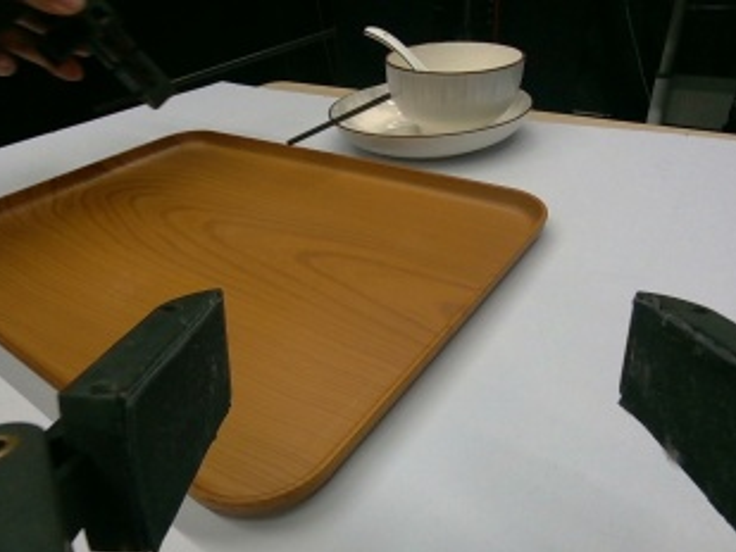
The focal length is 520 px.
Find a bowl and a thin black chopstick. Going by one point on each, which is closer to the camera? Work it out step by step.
Bowl: pixel (453, 98), depth ≈ 42.3 cm
Thin black chopstick: pixel (379, 101), depth ≈ 47.7 cm
Compare the depths: 42.3 < 47.7
Closer to the camera: bowl
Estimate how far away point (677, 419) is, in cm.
8.6
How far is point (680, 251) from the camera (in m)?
0.30
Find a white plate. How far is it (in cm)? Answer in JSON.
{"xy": [403, 139], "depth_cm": 41.1}
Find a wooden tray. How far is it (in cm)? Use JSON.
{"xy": [353, 251], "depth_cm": 31.7}
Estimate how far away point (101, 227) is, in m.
0.37
